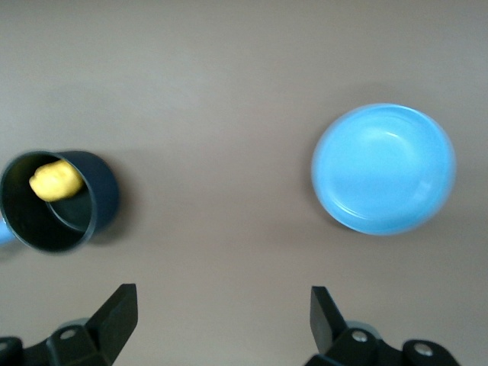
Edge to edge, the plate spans 21.6 centimeters.
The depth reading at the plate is 45.8 centimeters.
